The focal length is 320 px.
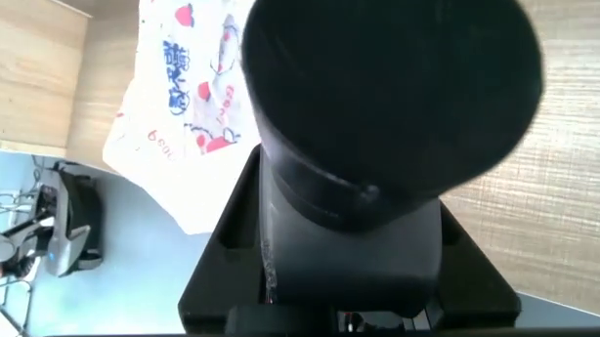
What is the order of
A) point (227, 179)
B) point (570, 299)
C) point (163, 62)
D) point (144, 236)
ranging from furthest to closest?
point (144, 236), point (163, 62), point (227, 179), point (570, 299)

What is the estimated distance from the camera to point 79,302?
2.002 meters

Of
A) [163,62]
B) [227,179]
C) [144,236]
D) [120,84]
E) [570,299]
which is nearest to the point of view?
[570,299]

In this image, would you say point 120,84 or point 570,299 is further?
point 120,84

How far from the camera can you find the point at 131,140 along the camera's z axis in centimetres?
43.7

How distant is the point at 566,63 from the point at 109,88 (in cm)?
72.4

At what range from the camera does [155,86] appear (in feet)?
1.449

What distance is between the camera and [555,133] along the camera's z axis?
25.1cm

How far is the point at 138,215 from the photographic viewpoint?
5.835 feet

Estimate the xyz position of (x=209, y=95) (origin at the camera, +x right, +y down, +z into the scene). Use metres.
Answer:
(-0.133, -0.109, 0.469)

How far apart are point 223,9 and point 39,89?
49.7 cm

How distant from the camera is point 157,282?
63.40 inches

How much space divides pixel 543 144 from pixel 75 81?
861 millimetres

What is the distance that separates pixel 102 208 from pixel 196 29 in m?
1.943

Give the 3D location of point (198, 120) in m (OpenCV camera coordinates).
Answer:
(-0.148, -0.071, 0.466)

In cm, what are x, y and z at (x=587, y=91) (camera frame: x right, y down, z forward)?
(21.9, -5.9, 24.4)

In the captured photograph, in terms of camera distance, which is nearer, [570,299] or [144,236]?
[570,299]

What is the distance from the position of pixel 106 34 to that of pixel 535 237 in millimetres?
807

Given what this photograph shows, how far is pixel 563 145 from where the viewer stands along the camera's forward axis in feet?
0.815

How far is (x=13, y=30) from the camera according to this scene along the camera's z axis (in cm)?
61.8

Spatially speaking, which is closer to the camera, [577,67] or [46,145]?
[577,67]

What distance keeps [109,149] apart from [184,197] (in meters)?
0.136

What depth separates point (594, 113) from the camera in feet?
0.789
